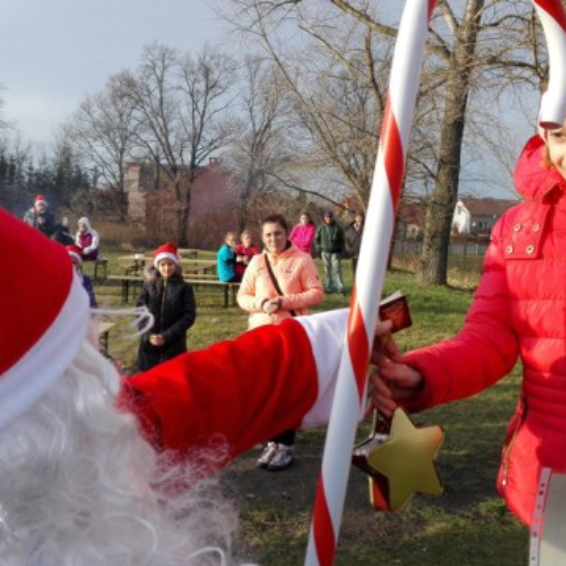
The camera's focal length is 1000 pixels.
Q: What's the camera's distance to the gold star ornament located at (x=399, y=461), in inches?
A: Looks like 62.7 in.
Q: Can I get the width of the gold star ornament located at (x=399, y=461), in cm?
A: That'd be about 15.7 cm.
